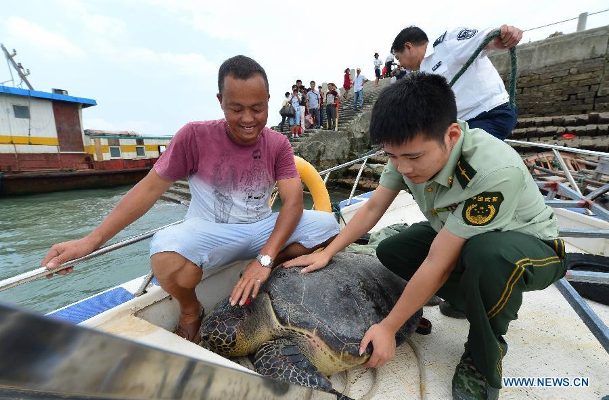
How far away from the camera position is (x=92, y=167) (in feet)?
43.5

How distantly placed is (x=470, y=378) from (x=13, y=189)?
15.1 meters

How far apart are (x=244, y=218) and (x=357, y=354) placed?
1.02 m

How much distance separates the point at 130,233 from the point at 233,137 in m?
6.28

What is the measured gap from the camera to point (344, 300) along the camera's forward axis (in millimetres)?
1606

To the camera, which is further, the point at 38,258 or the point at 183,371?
the point at 38,258

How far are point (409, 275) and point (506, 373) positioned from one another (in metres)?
0.63

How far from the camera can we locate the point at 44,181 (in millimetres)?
11594

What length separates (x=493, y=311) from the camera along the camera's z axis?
1.25 m

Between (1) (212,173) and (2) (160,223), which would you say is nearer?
(1) (212,173)

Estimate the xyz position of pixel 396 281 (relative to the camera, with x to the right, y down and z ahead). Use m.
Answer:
(0.57, 0.51, 1.86)

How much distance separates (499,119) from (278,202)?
8.80 m

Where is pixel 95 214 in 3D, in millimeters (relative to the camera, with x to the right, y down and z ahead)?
(-6160, 438, 8820)

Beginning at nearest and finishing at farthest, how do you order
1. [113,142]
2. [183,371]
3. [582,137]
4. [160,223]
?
[183,371] < [160,223] < [582,137] < [113,142]

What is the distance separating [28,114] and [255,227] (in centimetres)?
1434

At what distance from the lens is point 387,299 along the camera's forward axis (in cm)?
171

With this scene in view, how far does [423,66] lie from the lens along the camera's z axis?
2709mm

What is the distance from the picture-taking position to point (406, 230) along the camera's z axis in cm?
181

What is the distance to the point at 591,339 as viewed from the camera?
1.71 metres

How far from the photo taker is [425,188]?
1.47 m

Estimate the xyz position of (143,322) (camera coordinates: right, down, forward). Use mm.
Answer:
(-860, 653, 1599)

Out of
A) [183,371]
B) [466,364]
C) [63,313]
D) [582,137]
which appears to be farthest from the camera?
[582,137]

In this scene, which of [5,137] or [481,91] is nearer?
[481,91]
